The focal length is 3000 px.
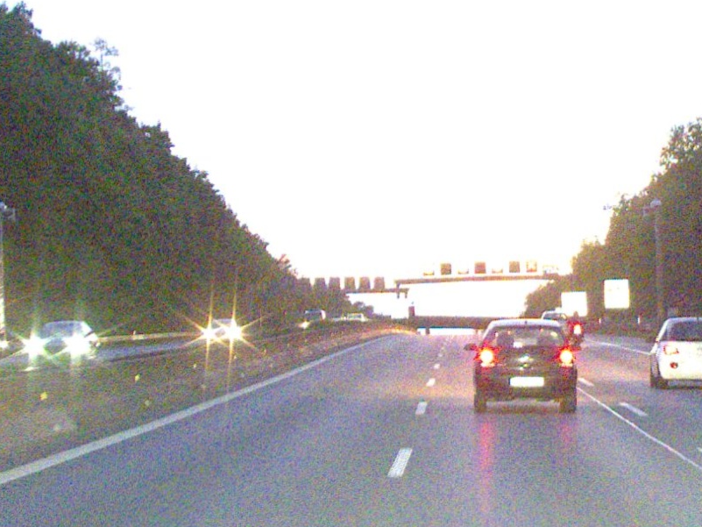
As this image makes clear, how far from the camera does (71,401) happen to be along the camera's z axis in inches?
1453

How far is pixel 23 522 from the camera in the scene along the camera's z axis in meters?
21.9

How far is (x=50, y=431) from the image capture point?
3404 cm

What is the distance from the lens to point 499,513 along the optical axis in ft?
76.1

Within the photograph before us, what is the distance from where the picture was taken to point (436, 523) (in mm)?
21936

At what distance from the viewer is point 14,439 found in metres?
31.6

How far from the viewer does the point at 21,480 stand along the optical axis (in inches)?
1072
